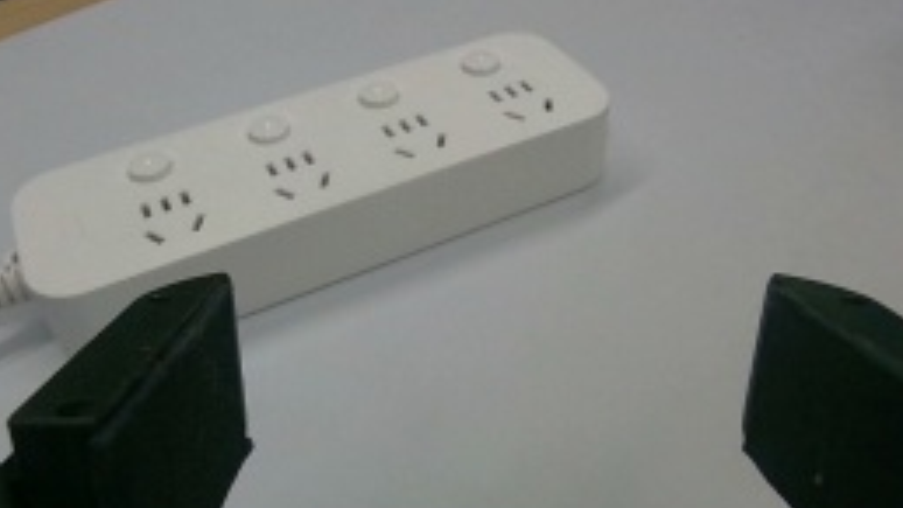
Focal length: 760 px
(1) Checking: how far is the white power strip at (x=299, y=190) from my camera right now?
Solution: 0.241 metres
(2) The white power strip at (x=299, y=190), length end to end?
Solution: 0.197 metres
(3) how far between the round button at (x=148, y=169) and the white power strip at (x=299, y=190)
Solution: 0.052 metres
(4) Report the depth value at the round button at (x=148, y=169).
Solution: 0.249 metres
